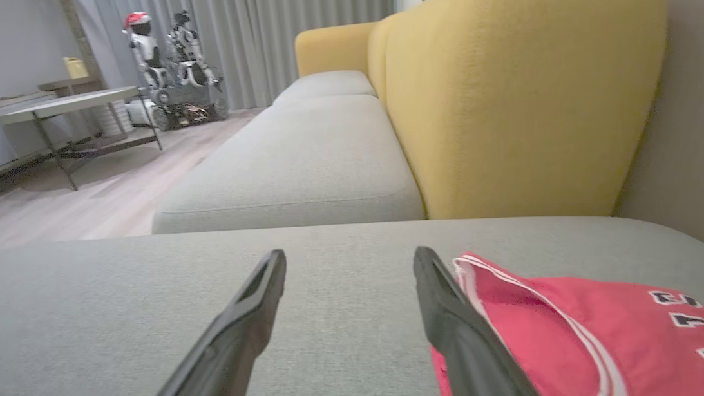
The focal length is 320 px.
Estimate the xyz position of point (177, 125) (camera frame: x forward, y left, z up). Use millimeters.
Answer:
(3063, 1665, 692)

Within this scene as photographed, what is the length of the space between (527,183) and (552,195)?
5.2cm

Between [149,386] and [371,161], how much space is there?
1.861ft

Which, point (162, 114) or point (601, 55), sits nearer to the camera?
point (601, 55)

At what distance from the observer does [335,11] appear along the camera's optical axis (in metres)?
3.367

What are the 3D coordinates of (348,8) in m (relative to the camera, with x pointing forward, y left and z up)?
(3.353, 0.041, 1.884)

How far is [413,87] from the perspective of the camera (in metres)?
0.777

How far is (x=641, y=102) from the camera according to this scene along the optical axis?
0.465m

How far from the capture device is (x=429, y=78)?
0.613 meters

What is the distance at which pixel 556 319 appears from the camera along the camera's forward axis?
22.3cm

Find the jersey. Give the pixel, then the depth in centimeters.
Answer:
(576, 336), 20.6 centimeters

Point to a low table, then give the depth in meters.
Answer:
(61, 107), 1.707 meters

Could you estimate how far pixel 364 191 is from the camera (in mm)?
615

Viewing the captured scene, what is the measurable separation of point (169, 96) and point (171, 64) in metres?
0.402

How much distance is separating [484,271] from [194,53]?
11.686ft

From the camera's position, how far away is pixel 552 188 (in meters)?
0.518

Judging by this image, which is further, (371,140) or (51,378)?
(371,140)

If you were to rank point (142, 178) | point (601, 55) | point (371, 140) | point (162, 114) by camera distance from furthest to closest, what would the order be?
point (162, 114)
point (142, 178)
point (371, 140)
point (601, 55)

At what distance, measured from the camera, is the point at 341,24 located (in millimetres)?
3412
